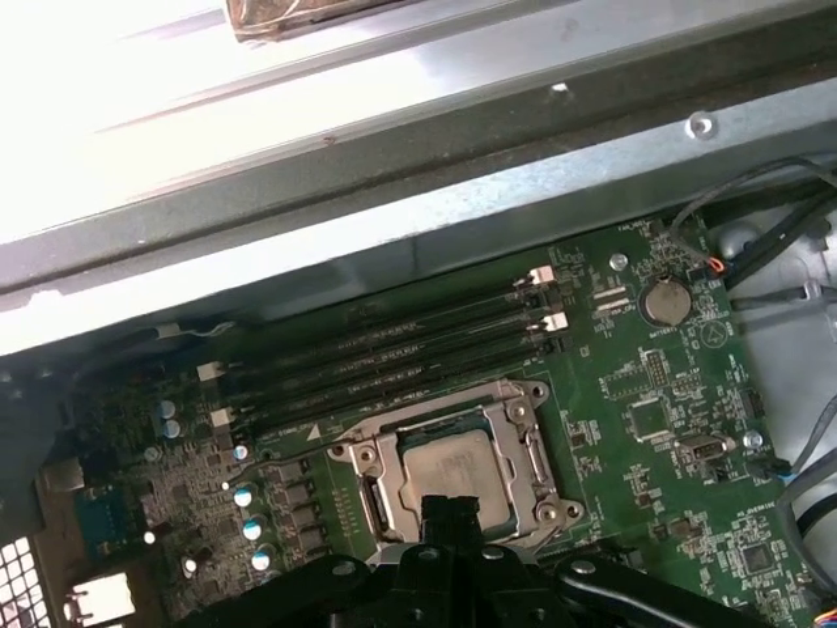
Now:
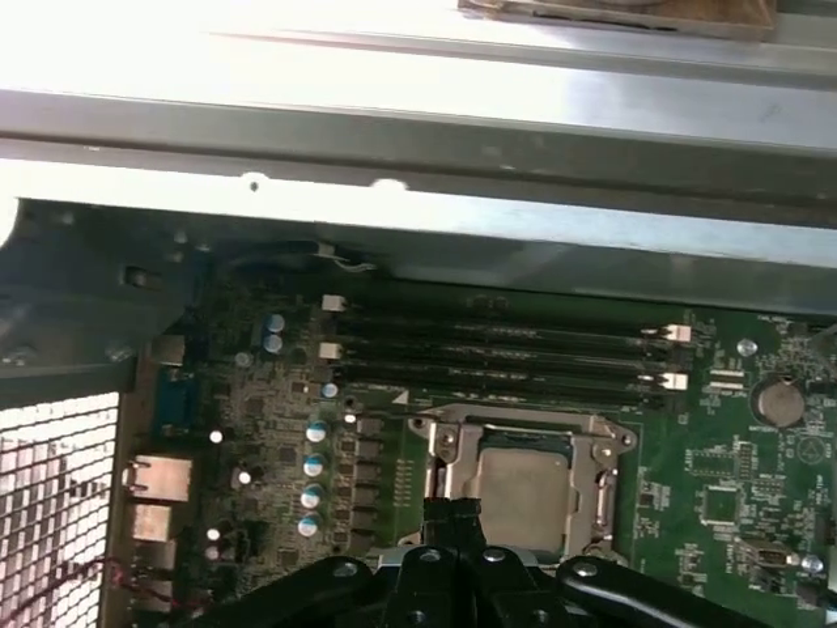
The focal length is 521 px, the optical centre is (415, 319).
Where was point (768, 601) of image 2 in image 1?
[726, 490]
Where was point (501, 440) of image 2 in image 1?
[420, 437]
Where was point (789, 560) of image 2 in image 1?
[724, 447]
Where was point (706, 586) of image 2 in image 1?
[664, 498]
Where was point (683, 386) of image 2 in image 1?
[564, 324]
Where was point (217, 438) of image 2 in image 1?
[151, 539]
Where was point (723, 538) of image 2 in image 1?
[664, 447]
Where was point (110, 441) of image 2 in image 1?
[34, 586]
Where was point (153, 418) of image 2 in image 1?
[84, 542]
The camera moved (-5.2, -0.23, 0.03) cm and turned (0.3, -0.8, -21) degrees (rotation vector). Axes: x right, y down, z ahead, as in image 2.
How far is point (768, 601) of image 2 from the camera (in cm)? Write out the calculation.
Same point in image 1: (726, 490)
Lens distortion: small
With the camera's turn undone = (726, 490) rotated by (-0.3, 0.8, 21) degrees = (653, 597)
Parallax in x = 653 - 768 = -115 px
Pixels from centre = 653 - 415 = 238 px
Depth = (focal length * move right - pixels from centre * move ahead) / parallax = (521 * (-5.2) - 238 * 0.03) / (-115) = (-2709.2 - 7.14) / (-115) = -2716.34 / (-115) = 23.6 cm
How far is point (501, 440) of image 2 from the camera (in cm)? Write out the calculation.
Same point in image 1: (420, 437)
Lens distortion: small
With the camera's turn undone = (420, 437) rotated by (-0.3, 0.8, 21) degrees = (384, 435)
Parallax in x = 384 - 501 = -117 px
Pixels from centre = 384 - 415 = -31 px
Depth = (focal length * move right - pixels from centre * move ahead) / parallax = (521 * (-5.2) - (-31) * 0.03) / (-117) = (-2709.2 - (-0.93)) / (-117) = -2708.27 / (-117) = 23.1 cm
